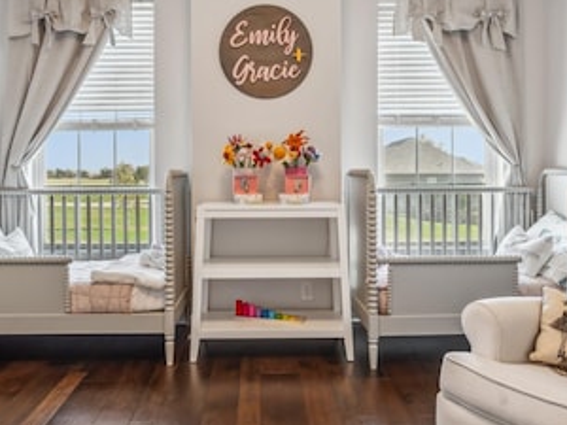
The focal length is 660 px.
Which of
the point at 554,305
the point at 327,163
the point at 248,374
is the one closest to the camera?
the point at 554,305

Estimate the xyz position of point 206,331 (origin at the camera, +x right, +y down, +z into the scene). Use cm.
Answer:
(-40, 61, 342)

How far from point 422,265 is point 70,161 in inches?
93.9

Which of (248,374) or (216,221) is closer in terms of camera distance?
(248,374)

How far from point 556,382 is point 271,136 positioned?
234 cm

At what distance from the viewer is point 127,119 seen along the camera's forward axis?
14.0ft

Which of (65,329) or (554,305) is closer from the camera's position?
(554,305)

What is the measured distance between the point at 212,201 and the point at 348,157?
996mm

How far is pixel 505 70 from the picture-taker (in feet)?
13.9

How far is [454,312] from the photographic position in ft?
11.1

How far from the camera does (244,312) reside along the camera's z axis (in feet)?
11.8

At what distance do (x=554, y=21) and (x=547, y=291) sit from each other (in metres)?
2.64

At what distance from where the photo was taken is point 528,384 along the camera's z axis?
5.78 feet

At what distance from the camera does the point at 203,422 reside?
2.64 meters

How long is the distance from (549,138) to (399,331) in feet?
5.90

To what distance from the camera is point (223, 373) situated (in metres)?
3.29

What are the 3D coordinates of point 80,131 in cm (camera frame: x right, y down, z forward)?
(-134, -54, 428)

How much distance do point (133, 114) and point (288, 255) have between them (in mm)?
1411

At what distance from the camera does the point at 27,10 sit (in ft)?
13.5

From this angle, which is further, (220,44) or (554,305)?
(220,44)

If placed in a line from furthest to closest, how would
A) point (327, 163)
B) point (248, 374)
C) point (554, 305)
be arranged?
point (327, 163) > point (248, 374) > point (554, 305)

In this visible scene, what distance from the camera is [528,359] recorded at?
205 cm

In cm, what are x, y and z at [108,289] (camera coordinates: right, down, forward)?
(-90, 39, 339)
